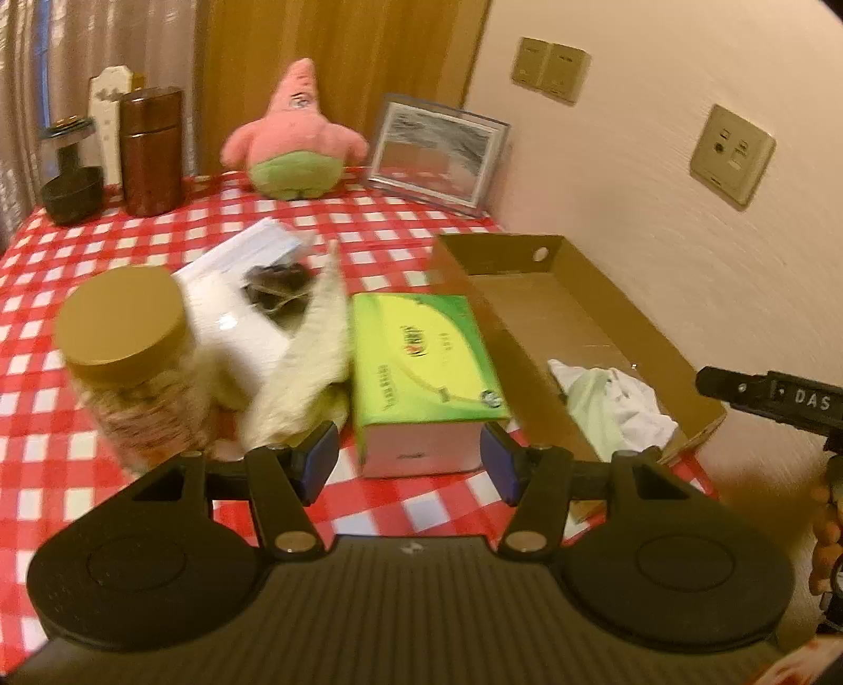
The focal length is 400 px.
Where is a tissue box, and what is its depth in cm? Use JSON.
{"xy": [425, 381], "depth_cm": 25.6}
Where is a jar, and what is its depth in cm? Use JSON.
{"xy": [150, 113], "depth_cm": 40.6}
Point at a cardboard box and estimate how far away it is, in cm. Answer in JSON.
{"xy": [540, 301], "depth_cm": 50.3}
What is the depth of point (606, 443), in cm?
31.4
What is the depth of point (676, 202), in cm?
35.6
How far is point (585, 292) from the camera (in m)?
0.51
